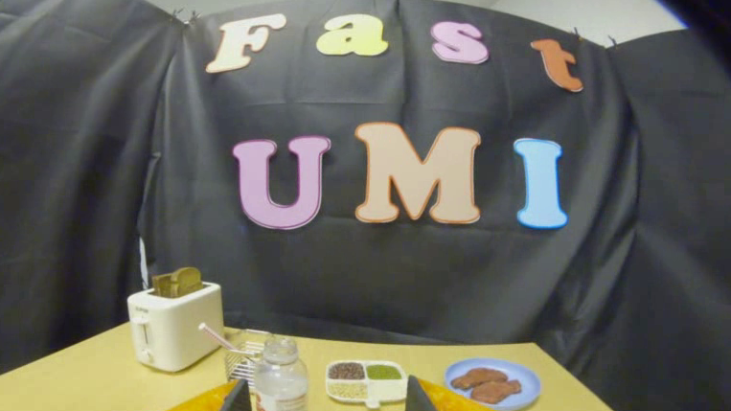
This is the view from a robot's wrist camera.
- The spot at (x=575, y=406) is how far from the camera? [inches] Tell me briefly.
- The camera is separated from the spot at (x=575, y=406) by 13.9 inches.
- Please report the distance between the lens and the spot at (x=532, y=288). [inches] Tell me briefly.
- Looking through the camera, the spot at (x=532, y=288) is about 30.3 inches away.
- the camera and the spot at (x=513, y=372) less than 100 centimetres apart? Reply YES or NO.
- YES
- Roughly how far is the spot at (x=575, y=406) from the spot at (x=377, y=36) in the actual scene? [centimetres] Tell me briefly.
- The spot at (x=575, y=406) and the spot at (x=377, y=36) are 124.5 centimetres apart.
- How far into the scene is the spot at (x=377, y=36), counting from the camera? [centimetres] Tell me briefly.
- The spot at (x=377, y=36) sits 93.1 centimetres from the camera.
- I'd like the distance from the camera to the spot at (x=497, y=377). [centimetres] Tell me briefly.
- The distance between the lens and the spot at (x=497, y=377) is 46.4 centimetres.
